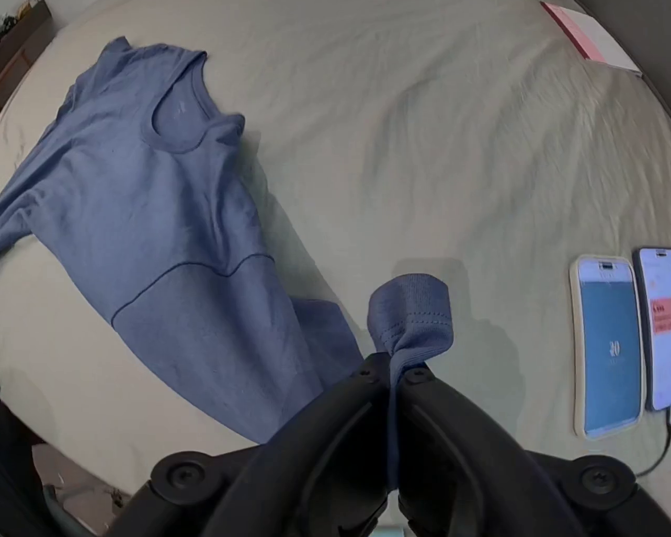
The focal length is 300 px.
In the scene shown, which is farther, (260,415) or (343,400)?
(260,415)

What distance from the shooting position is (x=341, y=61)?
297 millimetres

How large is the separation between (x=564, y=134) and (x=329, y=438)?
1.172 feet

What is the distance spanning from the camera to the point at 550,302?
0.648 feet

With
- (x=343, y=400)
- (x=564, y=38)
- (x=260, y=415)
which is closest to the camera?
(x=343, y=400)

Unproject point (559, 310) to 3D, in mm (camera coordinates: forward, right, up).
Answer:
(195, 181, -40)

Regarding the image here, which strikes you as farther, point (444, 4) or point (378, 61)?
point (444, 4)

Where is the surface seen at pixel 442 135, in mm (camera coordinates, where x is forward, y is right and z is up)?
(250, 100, 127)

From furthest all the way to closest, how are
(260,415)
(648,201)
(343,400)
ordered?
(648,201), (260,415), (343,400)

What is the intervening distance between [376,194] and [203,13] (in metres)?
0.53

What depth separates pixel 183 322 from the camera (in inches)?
7.37

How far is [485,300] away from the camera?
0.675 feet

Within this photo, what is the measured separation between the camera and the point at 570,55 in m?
0.27

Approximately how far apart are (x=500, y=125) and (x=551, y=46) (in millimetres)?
252

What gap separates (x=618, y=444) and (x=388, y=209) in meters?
0.31

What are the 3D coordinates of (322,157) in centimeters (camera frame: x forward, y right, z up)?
(25.8, -1.4, 10.0)

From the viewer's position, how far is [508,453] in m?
0.05

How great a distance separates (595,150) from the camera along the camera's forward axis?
0.737 ft

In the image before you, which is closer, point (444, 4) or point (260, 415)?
point (260, 415)

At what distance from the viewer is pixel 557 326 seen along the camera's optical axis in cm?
19.2

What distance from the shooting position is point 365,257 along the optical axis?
22.9 centimetres

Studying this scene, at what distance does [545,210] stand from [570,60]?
0.31m

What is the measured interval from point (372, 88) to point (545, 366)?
0.32 metres
